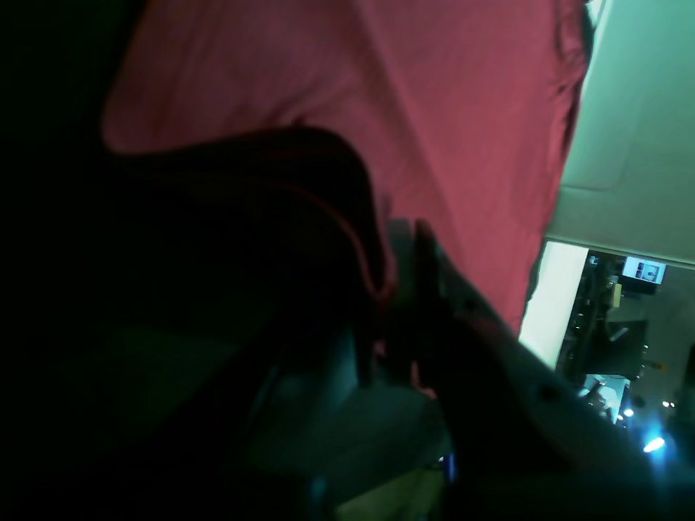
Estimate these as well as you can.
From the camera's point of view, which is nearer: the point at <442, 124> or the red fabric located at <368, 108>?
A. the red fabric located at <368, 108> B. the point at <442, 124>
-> A
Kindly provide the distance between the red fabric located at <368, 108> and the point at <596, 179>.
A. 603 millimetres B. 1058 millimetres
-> A
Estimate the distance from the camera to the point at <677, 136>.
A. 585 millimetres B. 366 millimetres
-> A
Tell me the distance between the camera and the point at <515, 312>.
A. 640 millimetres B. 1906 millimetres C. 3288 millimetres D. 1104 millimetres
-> A
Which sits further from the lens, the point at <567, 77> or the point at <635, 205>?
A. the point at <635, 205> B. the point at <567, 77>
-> A
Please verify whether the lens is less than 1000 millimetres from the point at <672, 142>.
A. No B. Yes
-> B
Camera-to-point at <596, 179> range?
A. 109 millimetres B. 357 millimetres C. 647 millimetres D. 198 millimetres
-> C
